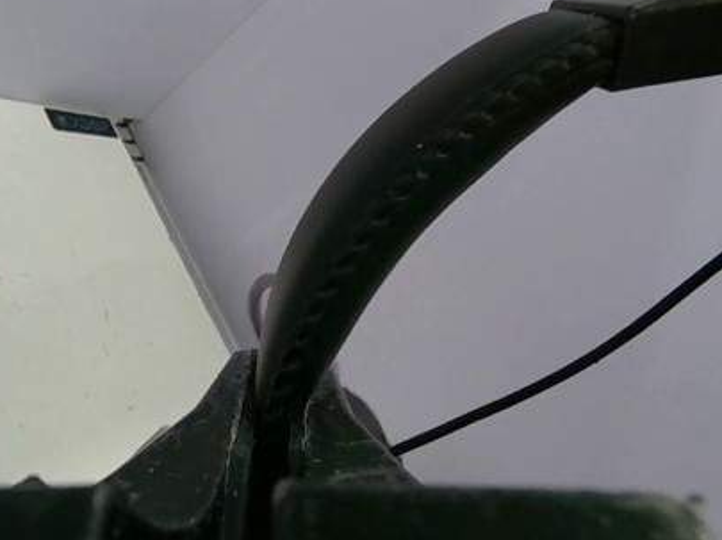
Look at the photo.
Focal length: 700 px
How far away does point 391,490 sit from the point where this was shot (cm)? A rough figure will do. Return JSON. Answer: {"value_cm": 4}
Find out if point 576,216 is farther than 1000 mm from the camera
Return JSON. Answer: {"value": false}
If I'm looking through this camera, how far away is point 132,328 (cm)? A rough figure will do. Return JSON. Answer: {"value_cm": 77}
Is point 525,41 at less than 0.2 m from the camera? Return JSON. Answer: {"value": true}
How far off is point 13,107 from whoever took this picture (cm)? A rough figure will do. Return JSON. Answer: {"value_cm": 80}
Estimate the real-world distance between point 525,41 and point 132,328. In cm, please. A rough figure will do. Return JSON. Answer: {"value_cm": 73}
